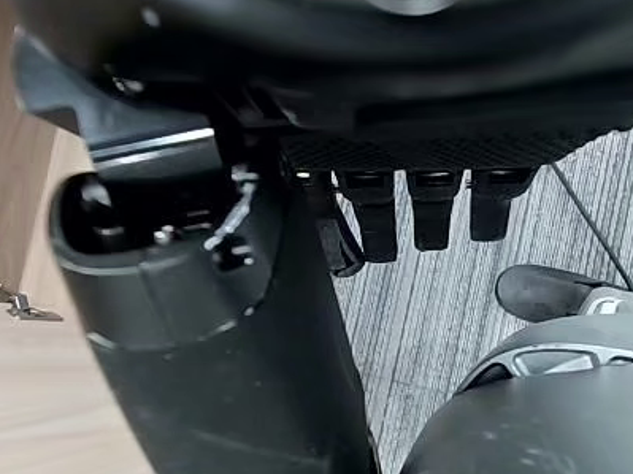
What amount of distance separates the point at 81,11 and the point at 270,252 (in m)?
0.029

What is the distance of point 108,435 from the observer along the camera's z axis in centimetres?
40.1

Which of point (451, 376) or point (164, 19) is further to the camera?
point (451, 376)

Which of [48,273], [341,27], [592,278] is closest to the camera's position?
[341,27]

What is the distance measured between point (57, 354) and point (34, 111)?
50.1 cm

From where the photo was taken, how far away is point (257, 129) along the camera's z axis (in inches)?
2.48

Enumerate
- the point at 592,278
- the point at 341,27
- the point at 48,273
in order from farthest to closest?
1. the point at 48,273
2. the point at 592,278
3. the point at 341,27

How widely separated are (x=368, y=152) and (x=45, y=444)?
1.269 ft

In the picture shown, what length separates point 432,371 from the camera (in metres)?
0.548

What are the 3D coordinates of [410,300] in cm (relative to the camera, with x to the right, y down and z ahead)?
(11.4, 7.8, 57.3)

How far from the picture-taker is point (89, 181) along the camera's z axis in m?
0.064

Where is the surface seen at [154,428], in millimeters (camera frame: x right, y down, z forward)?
(-21, 26, 66)

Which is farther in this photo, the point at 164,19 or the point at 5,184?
the point at 5,184

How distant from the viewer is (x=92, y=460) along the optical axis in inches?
14.37

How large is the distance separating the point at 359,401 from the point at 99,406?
42.8 centimetres

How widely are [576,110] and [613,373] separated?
8.6cm

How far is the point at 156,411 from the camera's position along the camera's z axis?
0.064 meters

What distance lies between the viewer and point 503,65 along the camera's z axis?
0.163 ft

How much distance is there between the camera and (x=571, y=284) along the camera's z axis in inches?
19.53

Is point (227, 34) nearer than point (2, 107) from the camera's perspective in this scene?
Yes

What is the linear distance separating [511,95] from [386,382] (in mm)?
551

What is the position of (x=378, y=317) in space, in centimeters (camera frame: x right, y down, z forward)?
(7.6, 10.1, 58.3)

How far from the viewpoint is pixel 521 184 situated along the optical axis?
114 mm
